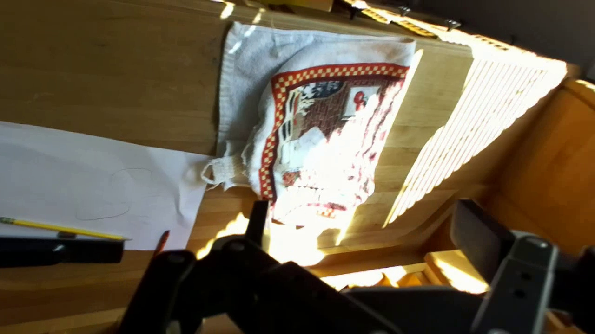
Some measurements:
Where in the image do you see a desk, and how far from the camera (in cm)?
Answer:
(116,69), 42.0 cm
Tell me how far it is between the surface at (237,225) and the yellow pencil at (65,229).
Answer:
Roughly 27.0 cm.
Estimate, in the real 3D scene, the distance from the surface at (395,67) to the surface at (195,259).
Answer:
Roughly 48.6 cm.
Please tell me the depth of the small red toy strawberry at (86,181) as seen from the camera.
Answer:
I can't spot any small red toy strawberry.
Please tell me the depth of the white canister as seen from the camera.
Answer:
There isn't a white canister in this view.
